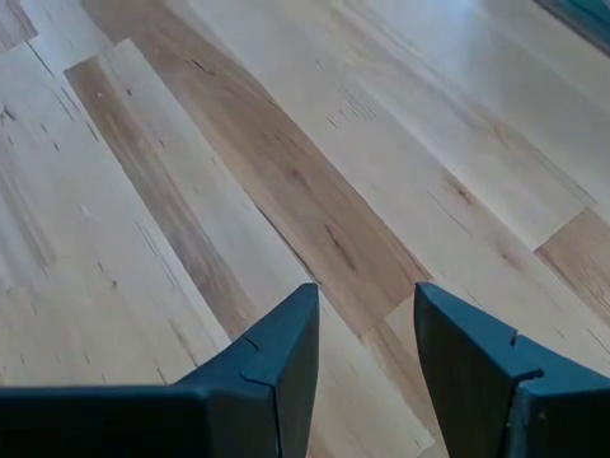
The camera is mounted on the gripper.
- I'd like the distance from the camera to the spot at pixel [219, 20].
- 26.2 cm.
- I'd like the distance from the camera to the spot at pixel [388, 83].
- 22.9 cm.
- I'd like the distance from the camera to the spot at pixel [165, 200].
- 21.2 cm.
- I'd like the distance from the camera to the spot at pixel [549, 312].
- 17.0 cm.
